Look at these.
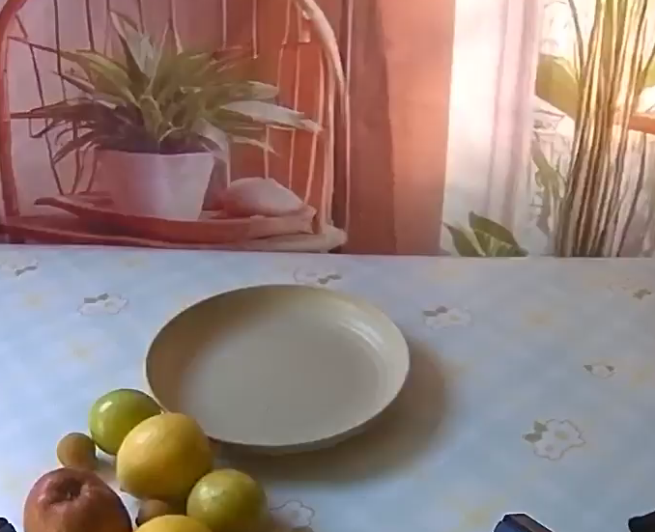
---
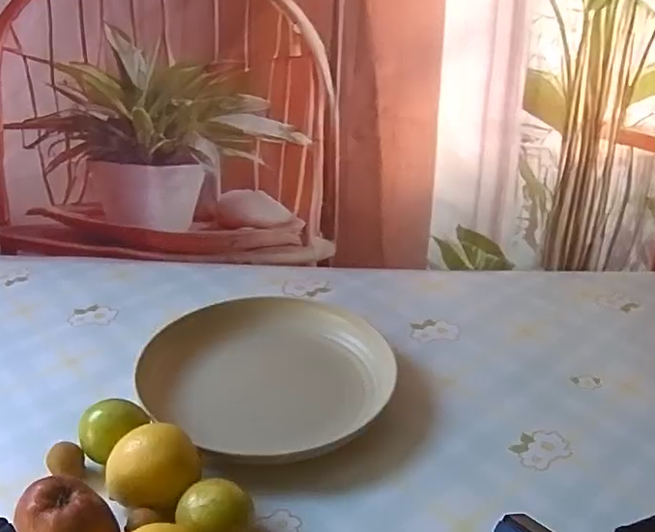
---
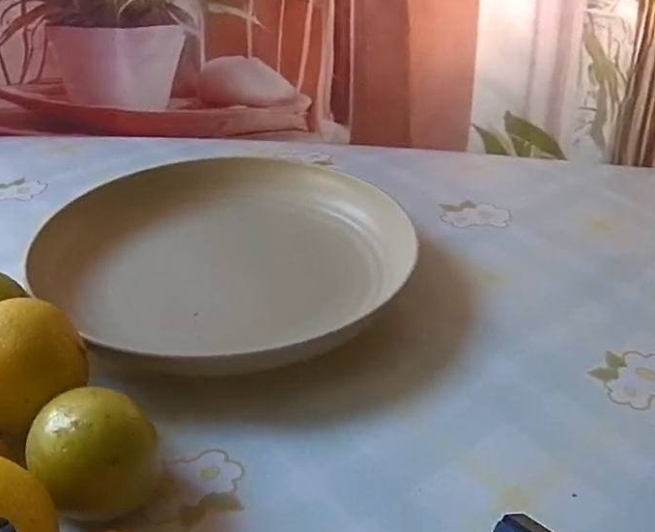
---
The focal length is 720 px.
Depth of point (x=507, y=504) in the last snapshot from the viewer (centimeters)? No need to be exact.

25 cm

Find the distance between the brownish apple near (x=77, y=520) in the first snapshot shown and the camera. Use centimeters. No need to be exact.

36 cm

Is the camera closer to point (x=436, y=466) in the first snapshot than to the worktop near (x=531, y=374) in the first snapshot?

yes

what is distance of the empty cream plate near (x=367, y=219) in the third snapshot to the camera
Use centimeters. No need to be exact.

39 cm

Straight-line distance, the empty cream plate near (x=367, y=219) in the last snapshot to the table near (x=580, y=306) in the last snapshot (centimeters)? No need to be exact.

12 cm

